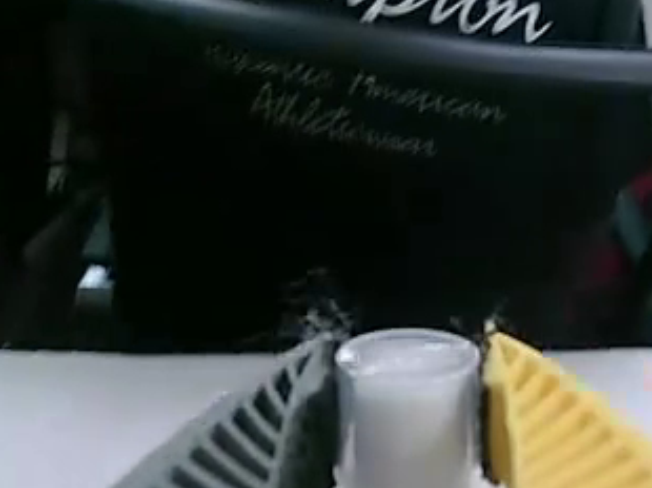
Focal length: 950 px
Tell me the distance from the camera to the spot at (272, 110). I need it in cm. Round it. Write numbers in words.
Sixty-eight centimetres

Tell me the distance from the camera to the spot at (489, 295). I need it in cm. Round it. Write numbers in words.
Seventy-six centimetres

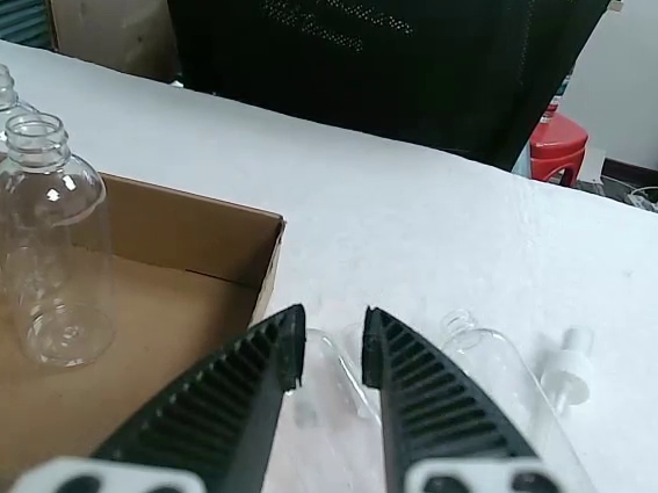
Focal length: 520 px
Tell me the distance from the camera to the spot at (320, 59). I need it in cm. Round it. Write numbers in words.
Fifty-seven centimetres

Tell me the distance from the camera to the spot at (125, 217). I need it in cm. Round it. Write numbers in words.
Twenty-seven centimetres

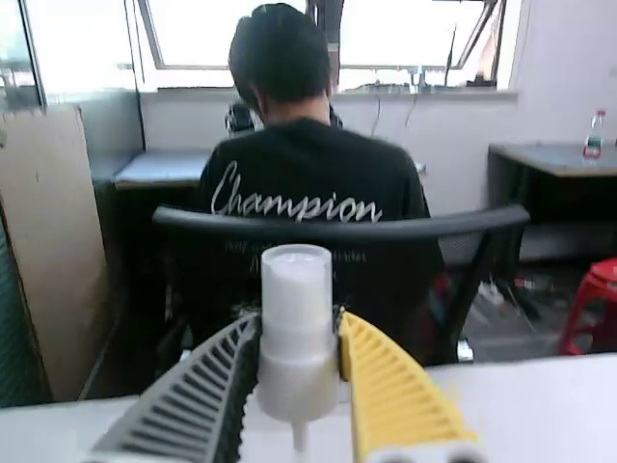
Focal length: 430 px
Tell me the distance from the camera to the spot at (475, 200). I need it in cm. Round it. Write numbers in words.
Two hundred sixty-two centimetres

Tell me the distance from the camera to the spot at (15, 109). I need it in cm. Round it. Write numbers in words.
One hundred fourteen centimetres

